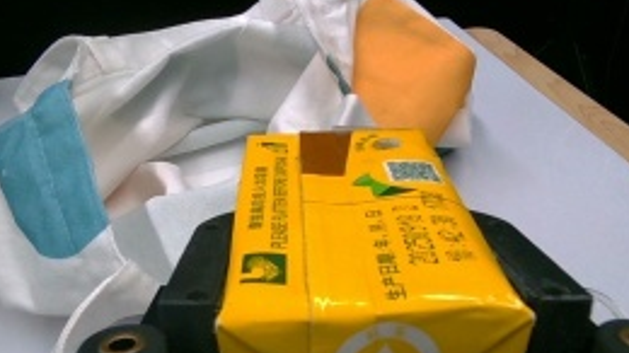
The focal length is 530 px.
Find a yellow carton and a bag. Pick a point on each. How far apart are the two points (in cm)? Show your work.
Yellow carton: pixel (373, 325), depth ≈ 6.8 cm
Bag: pixel (85, 192), depth ≈ 23.3 cm
Offset in the image plane ≈ 10.8 cm
Depth offset = 23.3 - 6.8 = 16.5 cm
Distance = √(offset in the image plane² + depth offset²) = √(10.8² + 16.5²) = 19.7 cm
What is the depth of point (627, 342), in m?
0.068
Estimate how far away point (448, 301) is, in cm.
6.9
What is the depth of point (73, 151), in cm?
24.3
